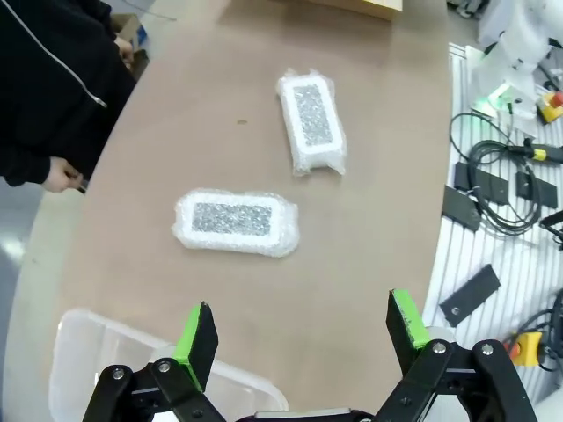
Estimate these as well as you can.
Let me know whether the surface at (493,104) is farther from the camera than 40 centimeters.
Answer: yes
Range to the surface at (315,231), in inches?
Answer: 18.7 inches
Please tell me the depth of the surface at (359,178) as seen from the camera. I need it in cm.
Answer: 49.3 centimeters
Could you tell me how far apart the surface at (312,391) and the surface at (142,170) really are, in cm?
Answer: 44.9 centimeters
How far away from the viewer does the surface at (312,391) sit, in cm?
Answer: 41.8 centimeters
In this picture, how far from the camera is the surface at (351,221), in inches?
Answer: 18.8 inches
